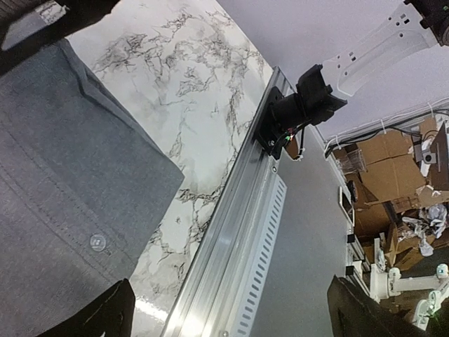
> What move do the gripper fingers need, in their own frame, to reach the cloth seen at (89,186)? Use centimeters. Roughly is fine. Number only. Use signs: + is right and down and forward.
-12, 0, 9
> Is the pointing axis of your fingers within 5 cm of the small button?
No.
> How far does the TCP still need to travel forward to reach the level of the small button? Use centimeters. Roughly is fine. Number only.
7
